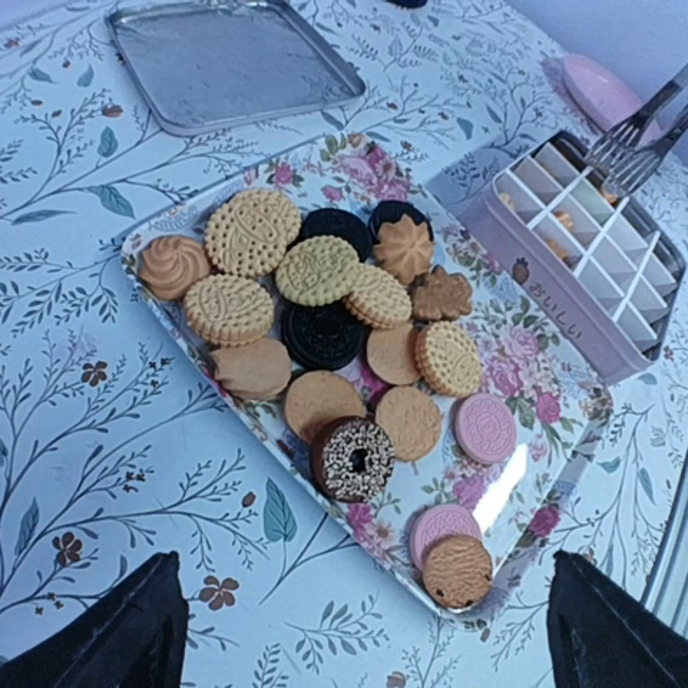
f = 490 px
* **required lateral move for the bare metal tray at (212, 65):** left
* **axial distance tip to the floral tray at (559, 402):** 216 mm
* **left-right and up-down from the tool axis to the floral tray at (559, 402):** right 138 mm, down 96 mm
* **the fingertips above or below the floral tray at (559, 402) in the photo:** below
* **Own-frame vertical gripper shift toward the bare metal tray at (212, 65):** up
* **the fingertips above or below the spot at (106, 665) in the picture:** above
